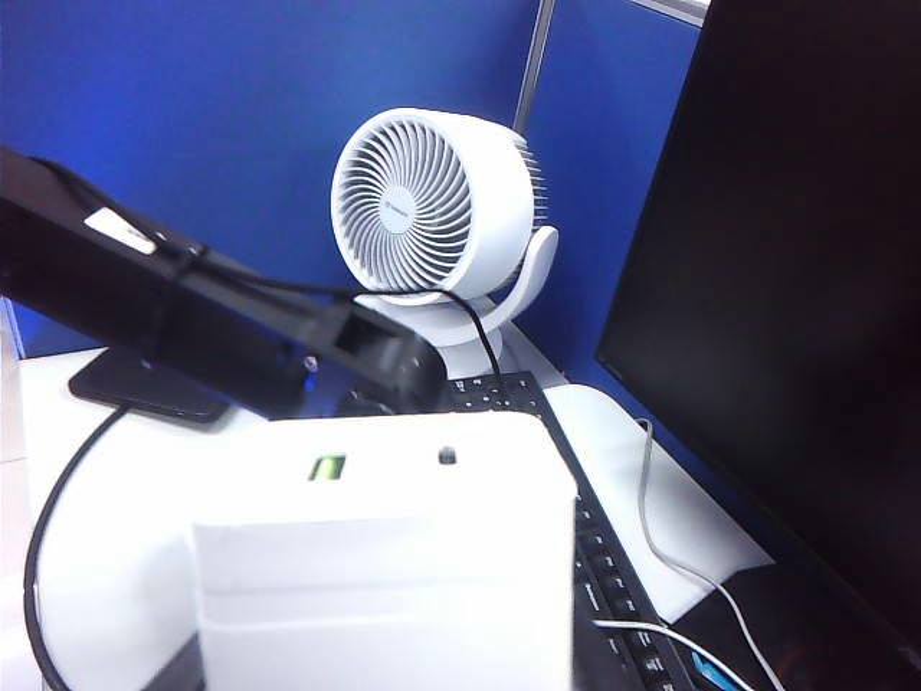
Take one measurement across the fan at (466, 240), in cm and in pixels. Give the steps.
Real span ≈ 25.6 cm
Edge pixels: (348, 143), (535, 297)
Span in pixels = √((535 - 348)² + (297 - 143)²) = 242 px
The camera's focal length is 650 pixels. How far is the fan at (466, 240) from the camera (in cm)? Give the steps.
Depth = focal length × real span / span in pixels = 650 × 25.6 / 242 = 68.8 cm
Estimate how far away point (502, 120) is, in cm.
85.6
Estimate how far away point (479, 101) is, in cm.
82.3
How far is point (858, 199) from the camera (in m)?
0.36
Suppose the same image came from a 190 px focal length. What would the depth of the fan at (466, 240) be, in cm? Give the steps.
Depth = focal length × real span / span in pixels = 190 × 25.6 / 242 = 20.1 cm
